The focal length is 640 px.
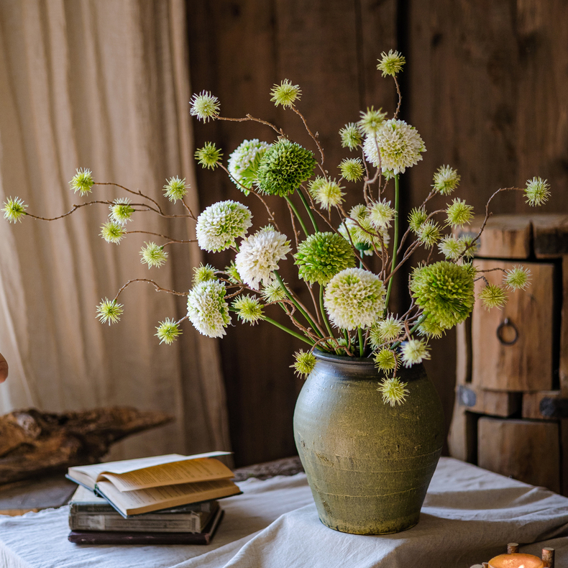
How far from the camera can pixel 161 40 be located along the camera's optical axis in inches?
72.6

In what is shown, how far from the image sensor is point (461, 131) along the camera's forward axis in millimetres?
2068

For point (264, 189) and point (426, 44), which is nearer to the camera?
point (264, 189)

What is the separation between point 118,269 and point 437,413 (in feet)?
3.90

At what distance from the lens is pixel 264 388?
214 cm

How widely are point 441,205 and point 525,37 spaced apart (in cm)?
57

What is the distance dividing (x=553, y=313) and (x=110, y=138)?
1.27 m

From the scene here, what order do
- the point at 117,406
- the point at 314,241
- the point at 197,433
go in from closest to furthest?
1. the point at 314,241
2. the point at 117,406
3. the point at 197,433

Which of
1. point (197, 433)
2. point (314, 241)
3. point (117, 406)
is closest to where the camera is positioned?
point (314, 241)

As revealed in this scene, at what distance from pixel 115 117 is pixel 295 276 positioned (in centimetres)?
73

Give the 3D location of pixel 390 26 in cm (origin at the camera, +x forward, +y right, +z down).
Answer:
(201, 33, -81)

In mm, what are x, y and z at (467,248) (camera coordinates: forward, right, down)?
(897, 259, -50)

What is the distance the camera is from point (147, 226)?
189 cm

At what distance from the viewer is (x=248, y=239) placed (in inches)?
33.8

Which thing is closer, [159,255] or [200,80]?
[159,255]

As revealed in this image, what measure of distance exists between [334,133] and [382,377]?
130 centimetres

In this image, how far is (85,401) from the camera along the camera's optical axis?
5.96ft

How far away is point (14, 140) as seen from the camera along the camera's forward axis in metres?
1.68

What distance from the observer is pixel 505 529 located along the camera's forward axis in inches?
38.3

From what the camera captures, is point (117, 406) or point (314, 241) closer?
point (314, 241)

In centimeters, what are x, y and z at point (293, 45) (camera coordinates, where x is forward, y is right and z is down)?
(198, 3, -74)

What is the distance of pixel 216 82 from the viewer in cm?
198

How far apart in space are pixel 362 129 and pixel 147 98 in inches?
45.9
